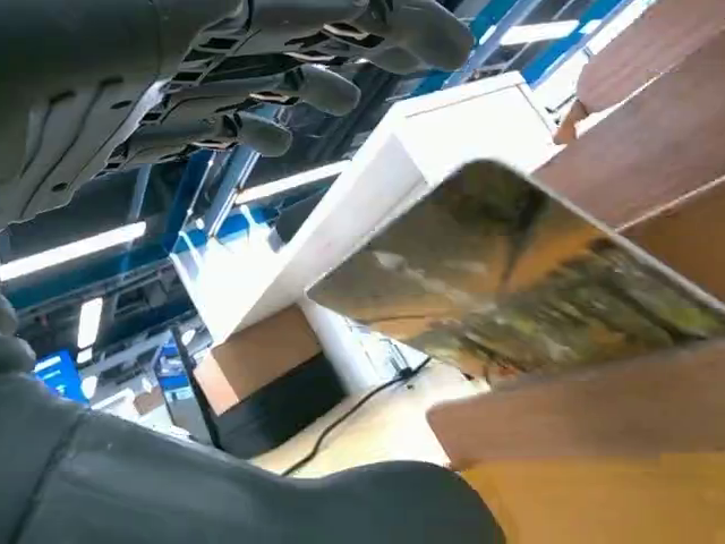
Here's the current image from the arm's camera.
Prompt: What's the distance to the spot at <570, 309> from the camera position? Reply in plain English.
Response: The depth of the spot at <570, 309> is 7.2 cm.

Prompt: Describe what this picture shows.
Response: A tilted close-up view shows dark robotic fingers near a flat, glossy picture panel and wooden-looking pieces, with a white shelf, boxes and ceiling lights in the background.

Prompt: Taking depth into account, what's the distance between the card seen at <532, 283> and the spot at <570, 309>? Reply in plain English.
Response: distance from the card seen at <532, 283> to the spot at <570, 309> is roughly 0.8 cm

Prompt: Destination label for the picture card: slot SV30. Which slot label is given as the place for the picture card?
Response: The picture card should go in slot SV30.

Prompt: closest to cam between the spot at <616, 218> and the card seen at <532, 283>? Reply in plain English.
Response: Comparing the spot at <616, 218> and the card seen at <532, 283>, the smaller distance from the camera belongs to the card seen at <532, 283>.

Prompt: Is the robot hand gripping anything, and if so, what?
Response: Nothing that can be seen

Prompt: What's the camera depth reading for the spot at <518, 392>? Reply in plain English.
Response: Seen from the camera, the spot at <518, 392> lies at a depth of 9.6 cm.

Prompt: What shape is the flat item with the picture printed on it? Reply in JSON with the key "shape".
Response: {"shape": "rectangle with rounded corners"}

